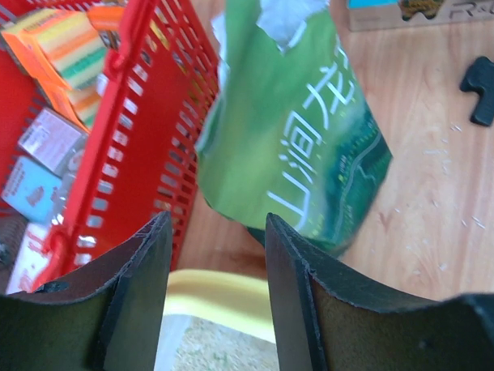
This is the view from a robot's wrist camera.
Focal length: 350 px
Keeping the box @ column 387, row 4 where it is, which way must the green bag @ column 294, row 155 be moved to reach it, right or left?
A) right
B) left
-> A
Image-space vertical direction needed to move the green bag @ column 294, row 155 onto the box @ column 387, row 4: up or down?
A) down
B) up
-> B
If the gripper picked up the box @ column 387, row 4, would it bring it closer to the camera or farther from the camera to place it at the green bag @ column 294, row 155?
A) farther
B) closer
-> B
